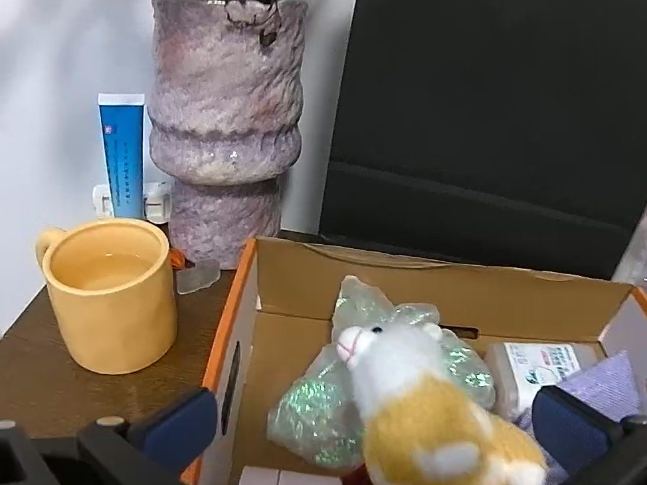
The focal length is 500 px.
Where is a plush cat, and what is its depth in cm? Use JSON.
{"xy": [430, 448], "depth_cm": 21.1}
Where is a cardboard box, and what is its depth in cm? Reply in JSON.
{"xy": [279, 306], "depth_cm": 39.8}
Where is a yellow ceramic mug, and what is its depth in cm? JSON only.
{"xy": [116, 328], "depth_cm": 30.2}
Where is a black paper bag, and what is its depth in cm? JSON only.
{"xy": [515, 88], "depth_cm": 32.3}
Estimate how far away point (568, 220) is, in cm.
37.5
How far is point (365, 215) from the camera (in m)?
0.388
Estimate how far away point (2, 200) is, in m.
0.555
